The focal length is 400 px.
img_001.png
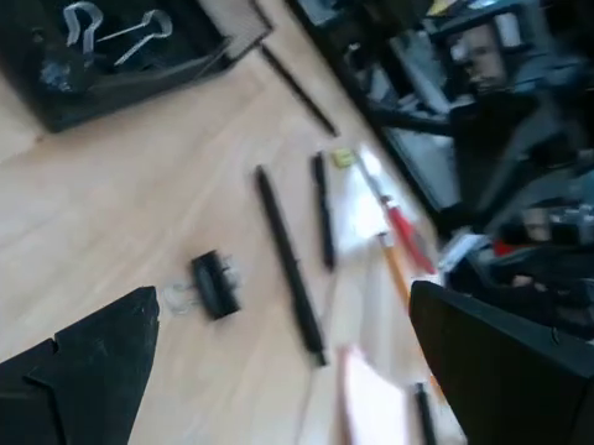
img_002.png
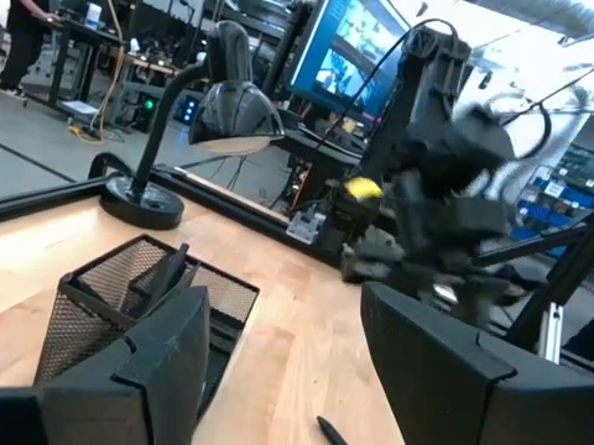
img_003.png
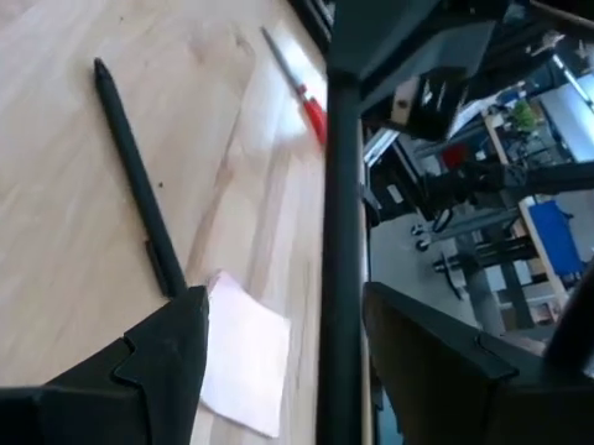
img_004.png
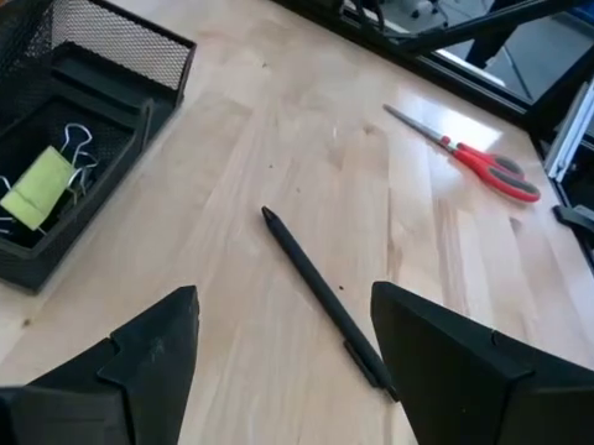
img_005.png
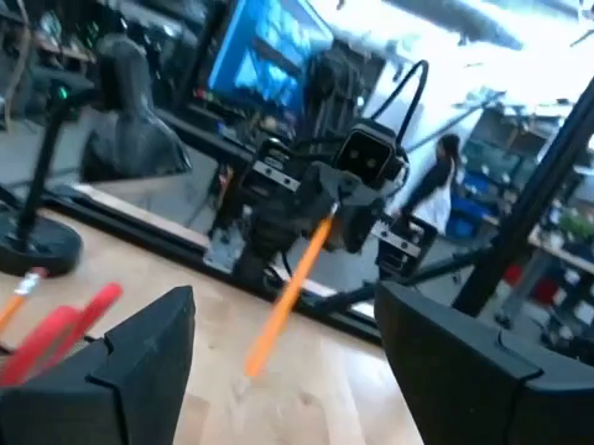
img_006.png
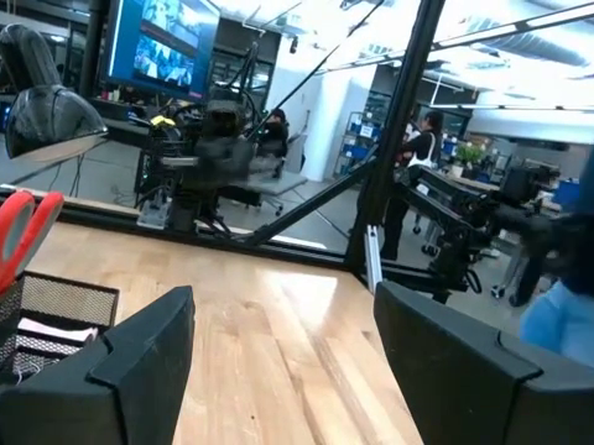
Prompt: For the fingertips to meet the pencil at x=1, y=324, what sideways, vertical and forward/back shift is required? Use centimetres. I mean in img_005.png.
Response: Left by 16.1 centimeters / down by 8.5 centimeters / forward by 11.3 centimeters.

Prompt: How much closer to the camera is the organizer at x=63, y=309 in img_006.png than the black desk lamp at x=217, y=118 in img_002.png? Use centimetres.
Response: 8.6 centimeters.

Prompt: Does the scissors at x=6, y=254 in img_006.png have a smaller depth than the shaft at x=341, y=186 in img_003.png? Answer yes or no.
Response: No.

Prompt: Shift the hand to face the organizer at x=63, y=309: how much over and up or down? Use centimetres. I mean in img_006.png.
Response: Left by 20.0 centimeters / down by 16.8 centimeters.

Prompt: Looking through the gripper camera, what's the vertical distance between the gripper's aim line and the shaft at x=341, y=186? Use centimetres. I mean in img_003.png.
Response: Up by 3.1 centimeters.

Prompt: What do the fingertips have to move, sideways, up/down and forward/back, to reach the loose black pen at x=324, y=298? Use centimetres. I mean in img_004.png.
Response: Right by 3.8 centimeters / down by 7.0 centimeters / forward by 11.9 centimeters.

